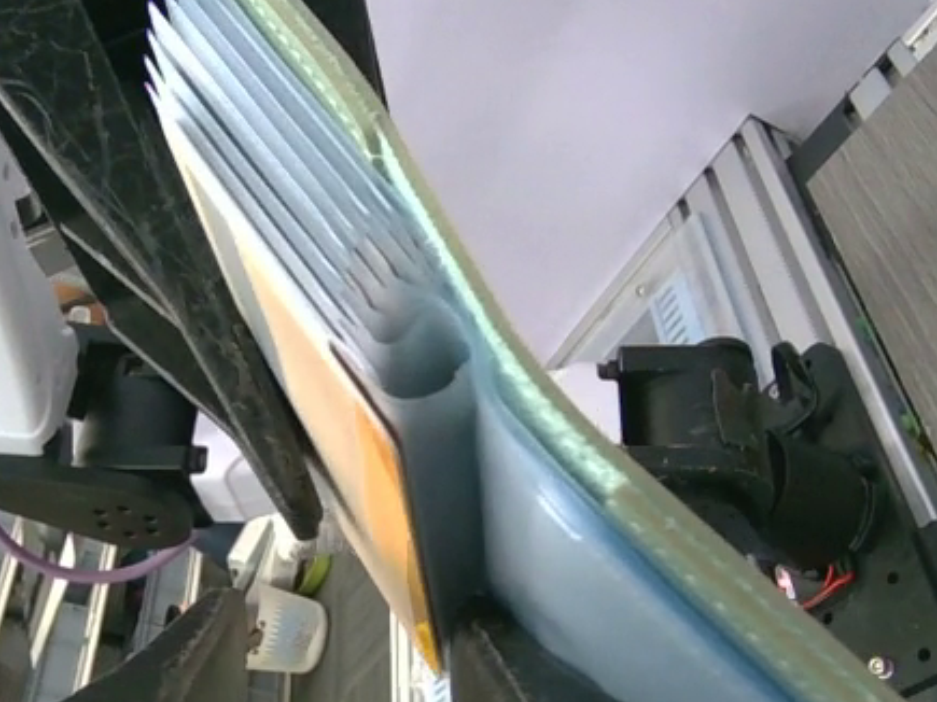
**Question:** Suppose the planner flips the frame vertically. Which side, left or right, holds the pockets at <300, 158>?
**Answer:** left

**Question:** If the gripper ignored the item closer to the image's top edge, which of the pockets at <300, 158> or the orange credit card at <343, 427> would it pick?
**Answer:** the orange credit card

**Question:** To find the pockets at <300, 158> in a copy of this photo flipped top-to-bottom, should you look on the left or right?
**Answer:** left

